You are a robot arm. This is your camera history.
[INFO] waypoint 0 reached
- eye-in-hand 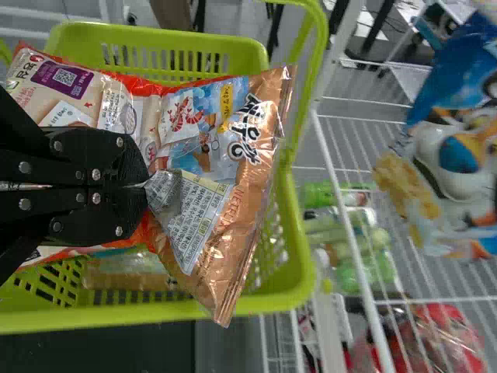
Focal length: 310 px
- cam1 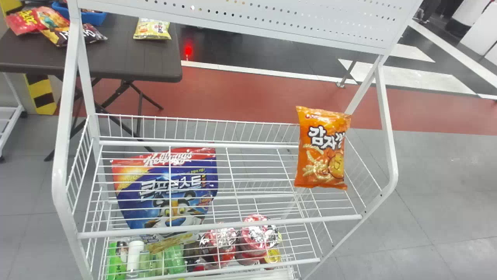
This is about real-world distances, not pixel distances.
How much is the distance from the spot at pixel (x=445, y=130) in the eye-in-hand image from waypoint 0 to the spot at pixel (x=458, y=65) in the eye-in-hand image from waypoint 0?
3.2in
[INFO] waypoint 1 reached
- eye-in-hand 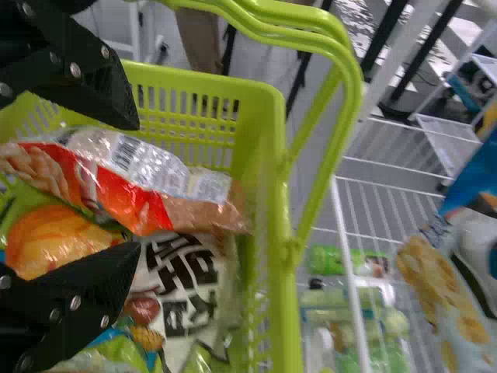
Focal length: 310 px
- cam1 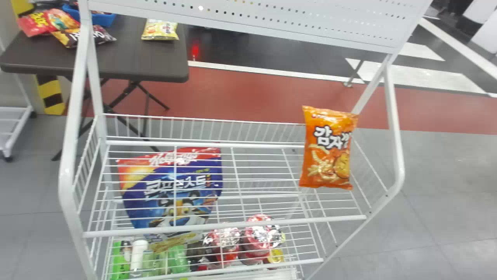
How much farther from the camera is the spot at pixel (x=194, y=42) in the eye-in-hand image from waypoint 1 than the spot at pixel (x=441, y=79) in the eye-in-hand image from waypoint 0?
36.8in
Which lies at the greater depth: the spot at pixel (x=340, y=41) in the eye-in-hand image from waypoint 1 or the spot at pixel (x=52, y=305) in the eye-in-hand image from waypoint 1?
The spot at pixel (x=340, y=41) in the eye-in-hand image from waypoint 1
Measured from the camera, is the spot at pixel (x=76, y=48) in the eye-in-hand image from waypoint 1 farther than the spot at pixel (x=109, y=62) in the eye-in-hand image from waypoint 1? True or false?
False
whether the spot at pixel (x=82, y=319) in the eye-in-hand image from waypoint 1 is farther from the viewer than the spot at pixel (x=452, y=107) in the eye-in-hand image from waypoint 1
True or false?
False
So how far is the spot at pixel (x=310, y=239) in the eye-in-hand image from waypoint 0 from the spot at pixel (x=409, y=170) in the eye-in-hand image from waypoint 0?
11.3in
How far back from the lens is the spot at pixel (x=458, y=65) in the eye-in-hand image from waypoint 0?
14.8in
